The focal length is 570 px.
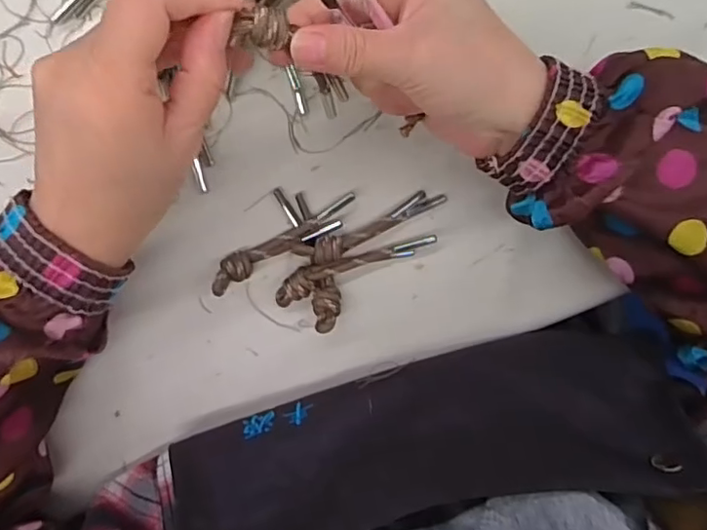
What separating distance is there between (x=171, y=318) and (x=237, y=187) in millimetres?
84

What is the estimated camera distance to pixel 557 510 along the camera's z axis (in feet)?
0.77

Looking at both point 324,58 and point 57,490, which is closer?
point 324,58

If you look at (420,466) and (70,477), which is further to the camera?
(70,477)

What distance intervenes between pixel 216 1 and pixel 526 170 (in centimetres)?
15.0

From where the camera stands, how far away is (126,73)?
19.5 cm

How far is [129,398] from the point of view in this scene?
0.33 m

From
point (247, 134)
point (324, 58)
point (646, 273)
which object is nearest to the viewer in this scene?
point (324, 58)

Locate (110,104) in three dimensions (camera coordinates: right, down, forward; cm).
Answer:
(-8.4, -5.6, 19.6)

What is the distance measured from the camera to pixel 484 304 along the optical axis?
33.0 cm

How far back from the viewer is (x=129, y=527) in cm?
28.9

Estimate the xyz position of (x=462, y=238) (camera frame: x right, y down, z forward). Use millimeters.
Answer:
(64, -16, 330)

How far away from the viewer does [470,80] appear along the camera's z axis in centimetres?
23.4

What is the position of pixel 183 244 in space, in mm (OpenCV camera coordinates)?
(-97, -12, 323)

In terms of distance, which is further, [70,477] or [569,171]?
[70,477]

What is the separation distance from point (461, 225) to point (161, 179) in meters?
0.17

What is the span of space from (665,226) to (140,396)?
0.951 feet

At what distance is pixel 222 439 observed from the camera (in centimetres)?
29.3

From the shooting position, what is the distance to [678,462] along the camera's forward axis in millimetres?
246

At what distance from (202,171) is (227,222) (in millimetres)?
32

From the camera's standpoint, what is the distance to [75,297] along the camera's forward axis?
24.1 cm

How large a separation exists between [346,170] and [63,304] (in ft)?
0.54

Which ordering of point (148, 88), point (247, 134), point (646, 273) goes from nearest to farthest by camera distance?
1. point (148, 88)
2. point (646, 273)
3. point (247, 134)
